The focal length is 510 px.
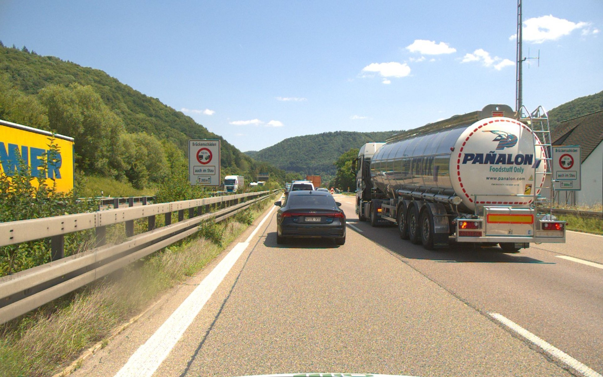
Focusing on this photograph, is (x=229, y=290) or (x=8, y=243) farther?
(x=229, y=290)

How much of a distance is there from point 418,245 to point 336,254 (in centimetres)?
319

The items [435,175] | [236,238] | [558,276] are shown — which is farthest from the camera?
[236,238]

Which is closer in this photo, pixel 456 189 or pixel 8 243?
pixel 8 243

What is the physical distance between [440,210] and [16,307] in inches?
398

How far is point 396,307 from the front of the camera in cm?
657

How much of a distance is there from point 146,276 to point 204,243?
422 cm

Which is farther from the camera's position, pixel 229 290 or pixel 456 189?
pixel 456 189

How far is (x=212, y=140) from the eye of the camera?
2284 cm

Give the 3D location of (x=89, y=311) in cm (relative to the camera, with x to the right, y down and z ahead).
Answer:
(-215, 119, 503)

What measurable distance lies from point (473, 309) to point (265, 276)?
3.67 metres

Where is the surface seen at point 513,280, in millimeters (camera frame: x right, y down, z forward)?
(3582, 1560, 8781)

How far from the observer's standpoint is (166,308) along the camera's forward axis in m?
6.47

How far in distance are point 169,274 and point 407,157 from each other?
9892mm

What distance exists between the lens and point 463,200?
1110cm

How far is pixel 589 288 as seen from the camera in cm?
804

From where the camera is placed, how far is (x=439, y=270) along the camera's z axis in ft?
31.8

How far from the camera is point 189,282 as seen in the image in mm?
8060

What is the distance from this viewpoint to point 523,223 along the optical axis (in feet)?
33.3

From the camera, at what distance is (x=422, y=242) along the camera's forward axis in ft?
45.3

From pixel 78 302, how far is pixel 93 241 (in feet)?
6.95

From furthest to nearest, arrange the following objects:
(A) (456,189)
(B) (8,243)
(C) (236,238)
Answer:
1. (C) (236,238)
2. (A) (456,189)
3. (B) (8,243)

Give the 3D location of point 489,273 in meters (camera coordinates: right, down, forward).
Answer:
(3.41, 1.56, 9.44)
